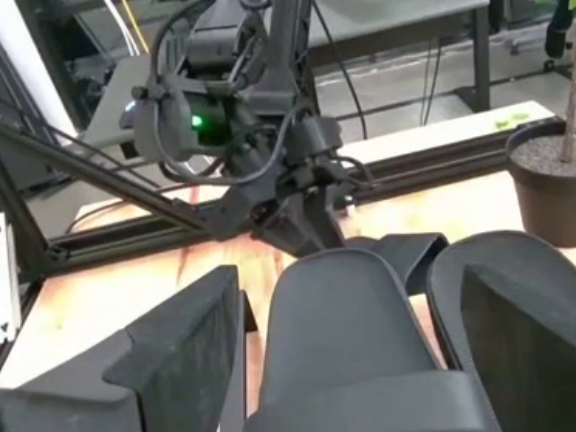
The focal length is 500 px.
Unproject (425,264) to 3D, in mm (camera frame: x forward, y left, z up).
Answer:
(465, -129, -45)

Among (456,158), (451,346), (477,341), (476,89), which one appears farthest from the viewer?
(476,89)

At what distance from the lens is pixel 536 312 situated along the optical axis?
79 millimetres

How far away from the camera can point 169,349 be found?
6.9cm

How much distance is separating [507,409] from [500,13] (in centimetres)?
380.7

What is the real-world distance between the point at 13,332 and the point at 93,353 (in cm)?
61.6

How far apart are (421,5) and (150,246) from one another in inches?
26.76

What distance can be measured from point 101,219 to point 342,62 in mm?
498

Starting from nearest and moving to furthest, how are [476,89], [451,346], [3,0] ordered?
[451,346], [476,89], [3,0]

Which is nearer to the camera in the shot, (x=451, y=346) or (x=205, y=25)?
(x=451, y=346)

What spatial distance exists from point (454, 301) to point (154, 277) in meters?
0.458

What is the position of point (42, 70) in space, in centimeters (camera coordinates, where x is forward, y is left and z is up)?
(343.2, 167.6, 99.7)

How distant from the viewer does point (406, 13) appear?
91.7cm

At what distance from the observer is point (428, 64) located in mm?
3453

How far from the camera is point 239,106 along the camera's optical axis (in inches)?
17.66

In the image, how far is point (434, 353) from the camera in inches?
8.92

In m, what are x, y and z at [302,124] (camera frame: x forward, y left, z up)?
(0.464, -0.014, 0.085)

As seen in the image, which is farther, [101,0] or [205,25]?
[101,0]

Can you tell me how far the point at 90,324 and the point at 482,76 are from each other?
251.0cm

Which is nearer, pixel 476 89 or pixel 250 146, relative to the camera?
pixel 250 146

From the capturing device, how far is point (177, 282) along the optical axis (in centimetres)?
61.2

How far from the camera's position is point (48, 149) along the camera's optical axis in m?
0.595

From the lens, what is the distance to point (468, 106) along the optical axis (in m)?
2.802
